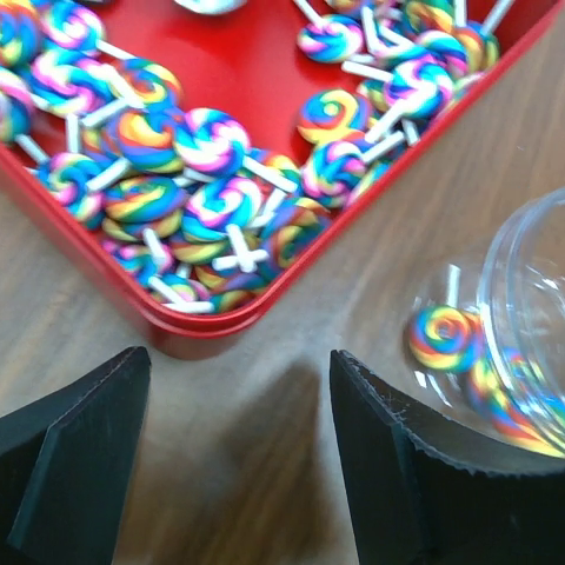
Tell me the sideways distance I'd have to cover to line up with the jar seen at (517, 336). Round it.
That's 8 cm right.

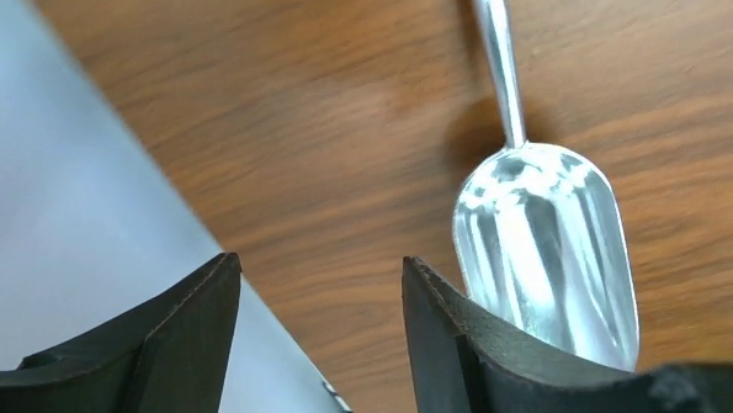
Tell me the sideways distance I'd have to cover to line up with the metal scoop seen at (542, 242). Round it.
That's 9 cm right.

